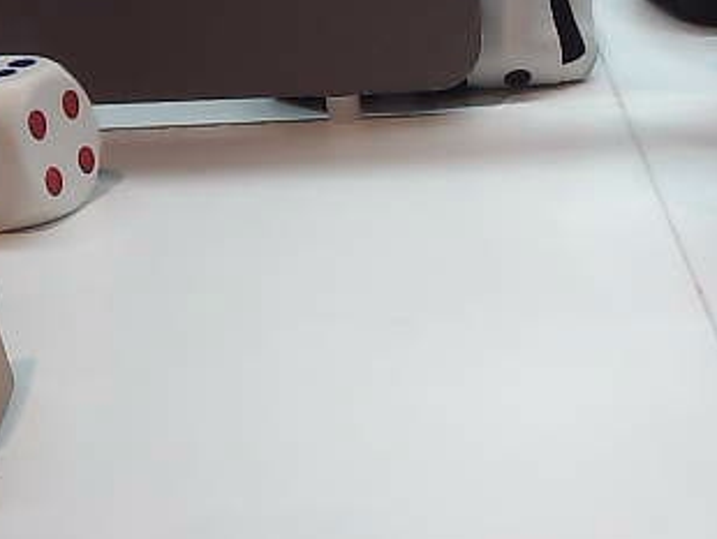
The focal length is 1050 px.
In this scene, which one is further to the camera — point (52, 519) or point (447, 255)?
point (447, 255)

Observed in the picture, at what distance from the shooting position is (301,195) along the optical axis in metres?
0.641

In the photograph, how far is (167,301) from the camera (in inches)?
20.72

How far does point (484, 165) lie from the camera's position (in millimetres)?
660

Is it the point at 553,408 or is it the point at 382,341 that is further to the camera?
the point at 382,341

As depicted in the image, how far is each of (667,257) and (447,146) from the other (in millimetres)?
219

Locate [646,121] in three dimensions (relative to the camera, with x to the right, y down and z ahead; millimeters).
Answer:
(196, -101, 707)

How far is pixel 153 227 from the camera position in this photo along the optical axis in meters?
0.616

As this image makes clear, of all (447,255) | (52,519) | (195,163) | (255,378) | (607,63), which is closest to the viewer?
(52,519)

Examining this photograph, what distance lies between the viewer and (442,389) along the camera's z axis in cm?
42.6

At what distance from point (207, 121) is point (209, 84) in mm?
39

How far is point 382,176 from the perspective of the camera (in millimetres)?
658

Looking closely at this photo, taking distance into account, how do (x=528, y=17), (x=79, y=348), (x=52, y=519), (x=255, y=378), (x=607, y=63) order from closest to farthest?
(x=52, y=519) < (x=255, y=378) < (x=79, y=348) < (x=528, y=17) < (x=607, y=63)

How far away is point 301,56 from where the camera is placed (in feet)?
2.435

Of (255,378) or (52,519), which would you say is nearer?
(52,519)

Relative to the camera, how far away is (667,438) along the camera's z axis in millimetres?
377

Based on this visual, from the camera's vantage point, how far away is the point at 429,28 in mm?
726

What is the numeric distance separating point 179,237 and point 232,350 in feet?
0.462

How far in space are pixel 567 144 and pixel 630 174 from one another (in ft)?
0.221

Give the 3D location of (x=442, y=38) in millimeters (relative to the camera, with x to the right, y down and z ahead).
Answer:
(58, -157, 729)

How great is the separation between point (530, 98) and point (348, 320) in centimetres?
35.0

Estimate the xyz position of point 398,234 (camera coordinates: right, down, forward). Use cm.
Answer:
(2.2, -1.9, 57.4)

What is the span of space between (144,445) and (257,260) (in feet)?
0.550
